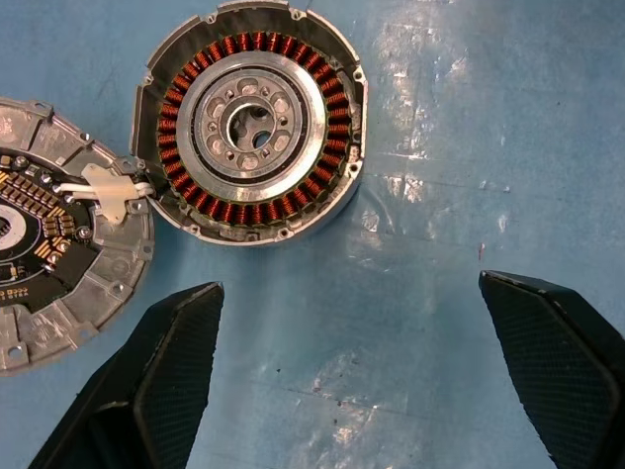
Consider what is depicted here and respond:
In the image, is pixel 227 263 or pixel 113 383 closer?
pixel 113 383

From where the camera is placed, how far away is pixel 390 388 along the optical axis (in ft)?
0.533

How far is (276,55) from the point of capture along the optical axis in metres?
0.144

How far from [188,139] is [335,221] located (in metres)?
0.068

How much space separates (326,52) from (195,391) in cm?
12.5

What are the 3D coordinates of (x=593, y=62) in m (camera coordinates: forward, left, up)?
(0.155, -0.114, 0.070)

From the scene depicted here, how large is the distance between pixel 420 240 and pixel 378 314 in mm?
36

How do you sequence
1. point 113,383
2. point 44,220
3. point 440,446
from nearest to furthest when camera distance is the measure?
point 113,383
point 44,220
point 440,446

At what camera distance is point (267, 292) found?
0.172 meters

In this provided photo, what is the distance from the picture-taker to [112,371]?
0.209 feet

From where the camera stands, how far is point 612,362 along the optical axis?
0.060 m

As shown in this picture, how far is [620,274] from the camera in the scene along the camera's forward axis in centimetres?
15.0

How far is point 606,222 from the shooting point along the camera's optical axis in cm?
15.2

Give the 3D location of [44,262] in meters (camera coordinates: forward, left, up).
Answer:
(0.137, 0.095, -0.010)

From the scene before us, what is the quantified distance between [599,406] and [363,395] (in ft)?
0.374

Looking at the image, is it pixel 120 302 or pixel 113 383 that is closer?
pixel 113 383

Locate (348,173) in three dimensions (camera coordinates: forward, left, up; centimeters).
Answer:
(14.3, -1.3, 2.2)

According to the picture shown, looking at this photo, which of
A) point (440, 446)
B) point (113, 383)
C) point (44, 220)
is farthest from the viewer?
point (440, 446)

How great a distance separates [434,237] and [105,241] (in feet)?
0.423

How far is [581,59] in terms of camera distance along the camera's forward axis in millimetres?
156

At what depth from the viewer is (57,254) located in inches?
5.43

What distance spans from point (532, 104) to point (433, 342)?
4.21 inches

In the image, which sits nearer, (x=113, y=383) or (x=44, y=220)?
(x=113, y=383)
